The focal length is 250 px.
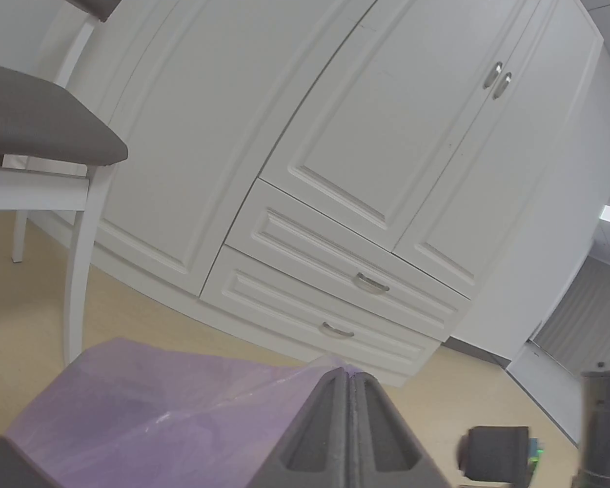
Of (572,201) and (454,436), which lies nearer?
(454,436)

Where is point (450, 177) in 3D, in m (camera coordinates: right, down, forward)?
(0.393, -0.186, 0.606)

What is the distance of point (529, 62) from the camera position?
0.486 meters

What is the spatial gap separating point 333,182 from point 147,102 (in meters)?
0.490

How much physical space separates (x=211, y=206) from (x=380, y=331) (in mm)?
607

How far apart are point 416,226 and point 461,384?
3.577ft

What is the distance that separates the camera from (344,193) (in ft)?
1.997

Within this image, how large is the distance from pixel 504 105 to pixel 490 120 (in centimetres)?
7.8

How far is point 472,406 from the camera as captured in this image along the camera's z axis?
93.5cm

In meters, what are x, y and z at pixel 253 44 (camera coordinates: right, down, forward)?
(-0.132, -0.445, 0.483)

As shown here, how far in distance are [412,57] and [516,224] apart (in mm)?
623

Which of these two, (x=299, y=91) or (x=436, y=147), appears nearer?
(x=299, y=91)

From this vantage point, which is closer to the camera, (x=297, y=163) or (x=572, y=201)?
(x=297, y=163)

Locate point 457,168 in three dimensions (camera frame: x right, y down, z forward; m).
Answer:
(0.411, -0.211, 0.598)

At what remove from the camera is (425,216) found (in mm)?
639

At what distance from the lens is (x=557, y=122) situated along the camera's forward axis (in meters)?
0.548

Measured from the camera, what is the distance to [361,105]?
0.540 m

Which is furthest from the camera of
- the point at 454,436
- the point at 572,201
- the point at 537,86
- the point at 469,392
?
the point at 572,201

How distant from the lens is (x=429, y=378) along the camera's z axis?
1.037 meters

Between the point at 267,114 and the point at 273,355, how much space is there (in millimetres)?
661

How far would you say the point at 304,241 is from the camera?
635 mm

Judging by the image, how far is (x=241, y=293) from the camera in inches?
26.71

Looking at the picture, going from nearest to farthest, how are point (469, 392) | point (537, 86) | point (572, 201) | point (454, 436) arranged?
point (537, 86)
point (454, 436)
point (469, 392)
point (572, 201)
